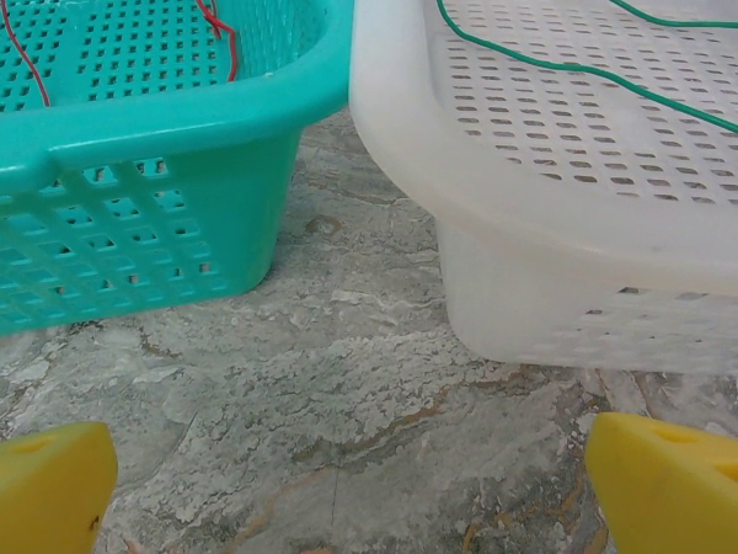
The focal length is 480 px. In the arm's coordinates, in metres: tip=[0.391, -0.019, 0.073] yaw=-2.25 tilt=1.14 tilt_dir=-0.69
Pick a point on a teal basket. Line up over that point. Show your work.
Teal basket: at (137, 209)
Where the gripper would land: (350, 509)
Offset right in the picture: about -0.049 m
Offset up in the picture: about 0.048 m
Picture right, in the arm's axes = (cos(yaw), sin(yaw)) = (cos(-2.25), sin(-2.25)) = (-0.628, -0.778)
Picture up, in the arm's axes = (-sin(yaw), cos(yaw)) = (0.778, -0.628)
Move = offset right * picture right + offset up * picture up = -0.049 * (-0.628, -0.778) + 0.048 * (0.778, -0.628) = (0.068, 0.008) m
Goal = tip + move = (0.391, -0.019) + (0.068, 0.008) = (0.459, -0.011) m
Distance to move = sqrt(0.068^2 + 0.008^2) = 0.068 m
Lined up to begin with (within 0.02 m)? 0.068 >= 0.02, so no
